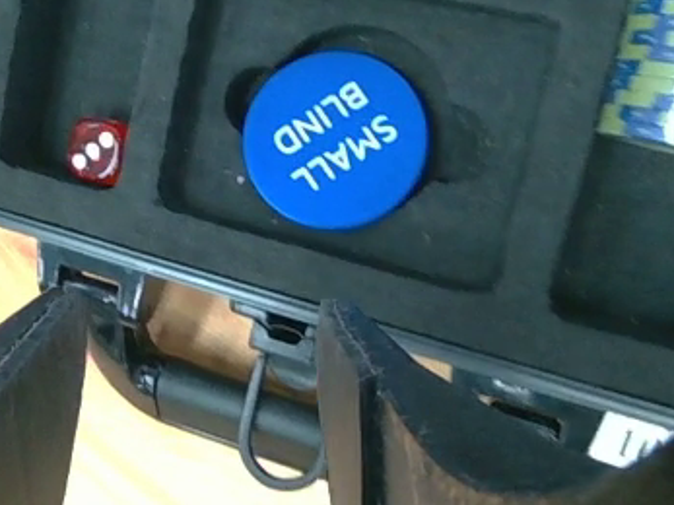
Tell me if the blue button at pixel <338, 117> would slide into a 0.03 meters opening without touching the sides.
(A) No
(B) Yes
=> A
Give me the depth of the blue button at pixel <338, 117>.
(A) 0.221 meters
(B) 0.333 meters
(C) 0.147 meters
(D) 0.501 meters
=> A
